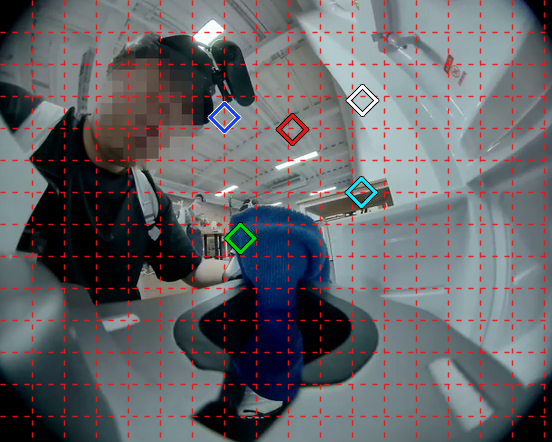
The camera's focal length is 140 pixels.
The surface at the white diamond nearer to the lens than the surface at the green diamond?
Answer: no
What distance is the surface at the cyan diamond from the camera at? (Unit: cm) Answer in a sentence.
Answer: The z-distance from the camera to the surface at the cyan diamond is 117.4 cm.
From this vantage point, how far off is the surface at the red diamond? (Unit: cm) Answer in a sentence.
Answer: The camera's distance to the surface at the red diamond comes out to 282.8 cm.
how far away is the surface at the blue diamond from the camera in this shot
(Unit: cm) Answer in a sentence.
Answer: In camera coordinates, the surface at the blue diamond has a depth of 248.0 cm.
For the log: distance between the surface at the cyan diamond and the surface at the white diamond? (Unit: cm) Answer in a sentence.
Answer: The straight-line distance between the surface at the cyan diamond and the surface at the white diamond is 78.6 cm.
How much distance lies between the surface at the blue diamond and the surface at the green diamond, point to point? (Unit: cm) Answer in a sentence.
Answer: The straight-line distance between the surface at the blue diamond and the surface at the green diamond is 344.6 cm.
